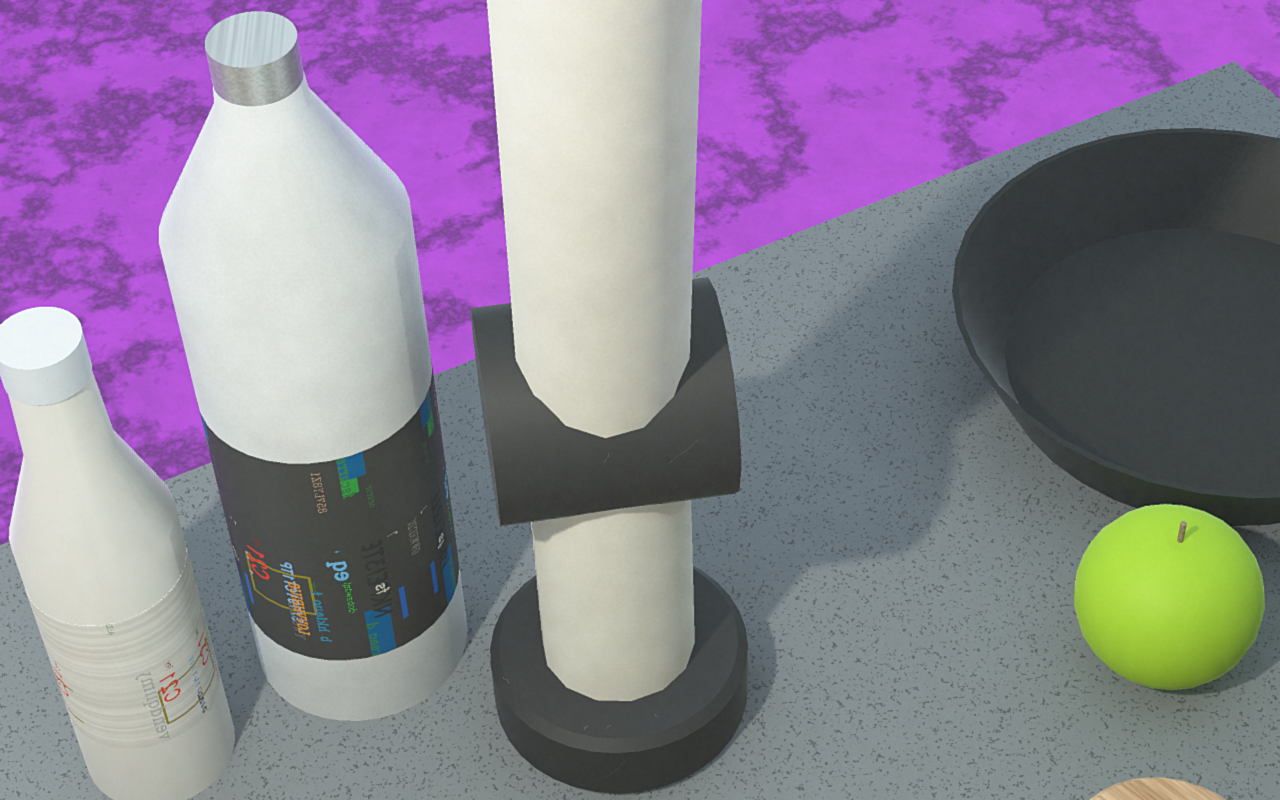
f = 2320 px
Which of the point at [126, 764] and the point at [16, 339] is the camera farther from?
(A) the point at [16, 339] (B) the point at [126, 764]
B

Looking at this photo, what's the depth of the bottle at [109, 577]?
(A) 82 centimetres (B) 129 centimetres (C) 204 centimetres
A

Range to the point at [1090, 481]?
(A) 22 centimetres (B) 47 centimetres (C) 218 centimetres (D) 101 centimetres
D

